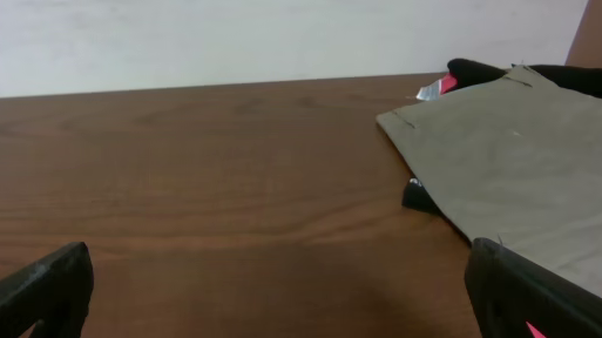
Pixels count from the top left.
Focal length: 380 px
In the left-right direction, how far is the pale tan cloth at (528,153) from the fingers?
I'd say 25.0 cm to the right.
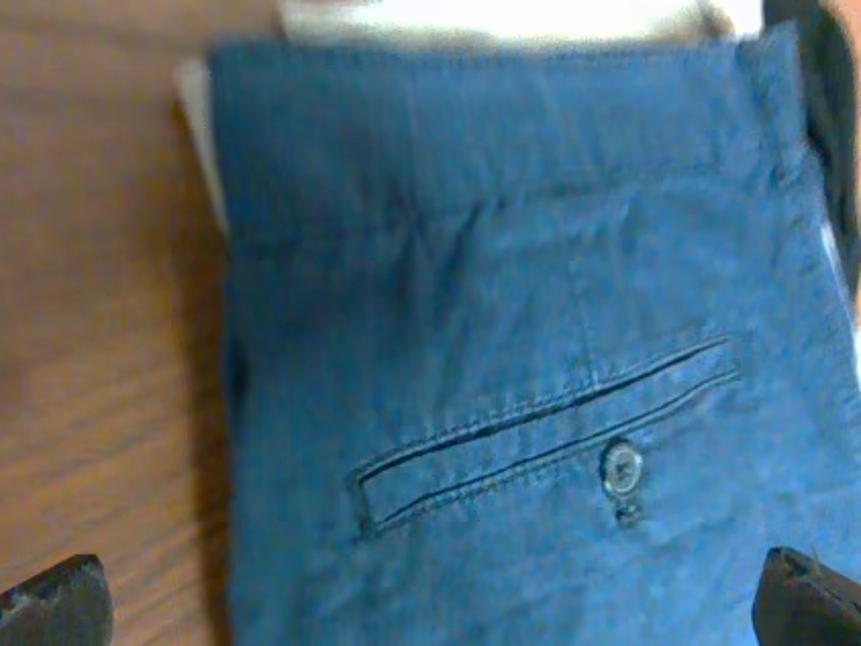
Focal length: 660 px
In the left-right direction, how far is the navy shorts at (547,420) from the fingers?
I'd say 3.0 cm to the right.
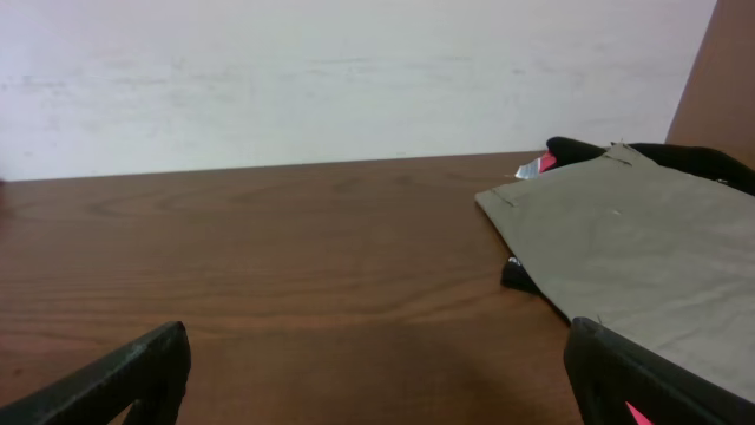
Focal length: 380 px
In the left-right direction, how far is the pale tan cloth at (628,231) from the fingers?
I'd say 25.0 cm to the right.
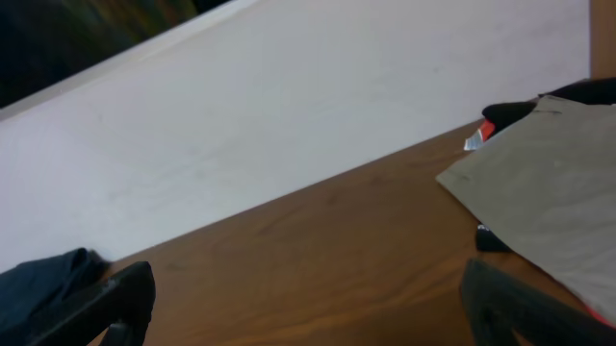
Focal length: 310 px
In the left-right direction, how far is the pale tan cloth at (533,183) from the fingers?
I'd say 28.2 cm to the right.
